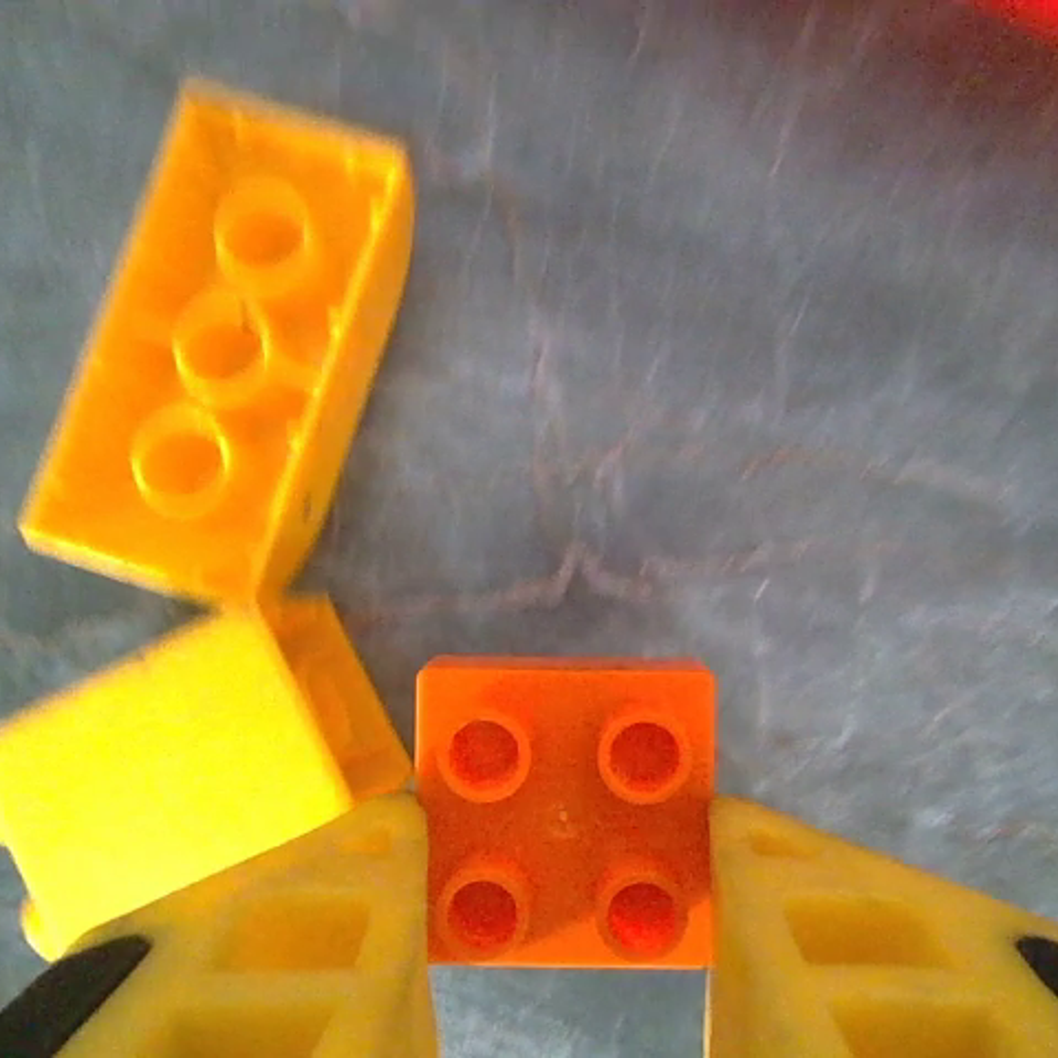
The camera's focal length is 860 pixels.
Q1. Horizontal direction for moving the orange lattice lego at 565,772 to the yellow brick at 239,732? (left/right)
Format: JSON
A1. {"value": "left"}

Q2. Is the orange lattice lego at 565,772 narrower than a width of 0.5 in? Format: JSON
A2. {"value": false}

